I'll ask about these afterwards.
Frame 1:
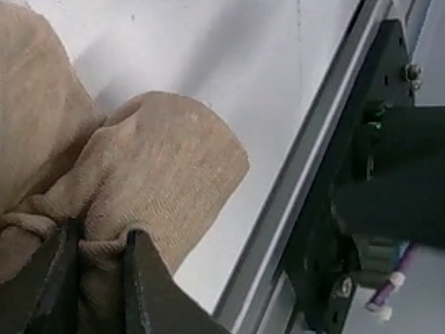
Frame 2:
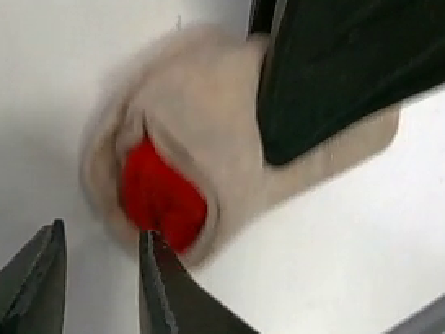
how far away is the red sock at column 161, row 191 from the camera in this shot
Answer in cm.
approx. 16.1 cm
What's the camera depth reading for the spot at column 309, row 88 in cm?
approx. 17.3 cm
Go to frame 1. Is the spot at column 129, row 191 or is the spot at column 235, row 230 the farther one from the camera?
the spot at column 235, row 230
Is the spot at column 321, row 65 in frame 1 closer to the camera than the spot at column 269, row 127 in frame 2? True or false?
false
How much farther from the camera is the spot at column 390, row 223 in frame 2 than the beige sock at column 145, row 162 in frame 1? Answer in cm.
13.2 cm
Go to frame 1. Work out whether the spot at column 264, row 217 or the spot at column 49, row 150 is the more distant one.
the spot at column 264, row 217
